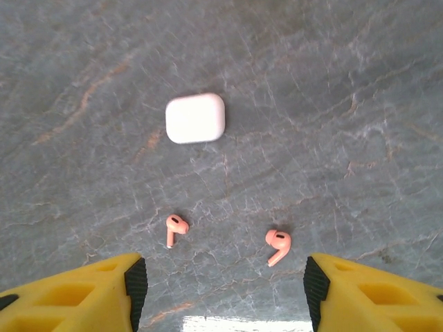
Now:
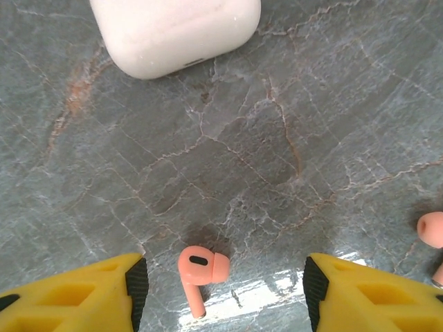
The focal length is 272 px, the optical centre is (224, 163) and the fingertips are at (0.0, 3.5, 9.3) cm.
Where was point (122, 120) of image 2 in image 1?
[165, 155]
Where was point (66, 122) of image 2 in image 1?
[144, 150]
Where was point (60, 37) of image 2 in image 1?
[153, 117]
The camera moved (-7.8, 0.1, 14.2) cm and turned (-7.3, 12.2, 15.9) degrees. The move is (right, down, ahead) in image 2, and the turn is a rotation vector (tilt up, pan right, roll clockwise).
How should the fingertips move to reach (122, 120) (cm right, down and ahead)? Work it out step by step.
Match in image 1: (165, 155)
Lens distortion: small, but the point shifts too little to triangulate reliably
Estimated depth ≈ 11.8 cm
Right of the camera = (x - centre x) * depth / focal length = (122 - 224) * 11.8 / 272 = -4.4 cm
Down from the camera = (y - centre y) * depth / focal length = (120 - 163) * 11.8 / 272 = -1.9 cm
Offset = (right, down, depth) - fingertips = (-4.4, -1.9, 11.8) - (0.0, 3.5, 9.3) = (-4.4, -5.4, 2.5) cm
Between the fingers? no
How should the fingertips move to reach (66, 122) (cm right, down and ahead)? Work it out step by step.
Match in image 1: (144, 150)
Lens distortion: small
Without the rotation = (144, 150) rotated by (7.3, -12.2, -15.9) degrees = (70, 146)
Parallax in y = 146 - 122 = 24 px
Pixels from centre = 146 - 163 = -17 px
Depth = (focal length * move down - pixels from centre * move ahead) / parallax = (272 * 0.1 - (-17) * 14.2) / 24 = (27.2 - (-241.4)) / 24 = 268.6 / 24 = 11.2 cm
Right of the camera = (x - centre x) * depth / focal length = (66 - 224) * 11.2 / 272 = -6.5 cm
Down from the camera = (y - centre y) * depth / focal length = (122 - 163) * 11.2 / 272 = -1.7 cm
Offset = (right, down, depth) - fingertips = (-6.5, -1.7, 11.2) - (0.0, 3.5, 9.3) = (-6.5, -5.2, 1.9) cm
Between the fingers? no
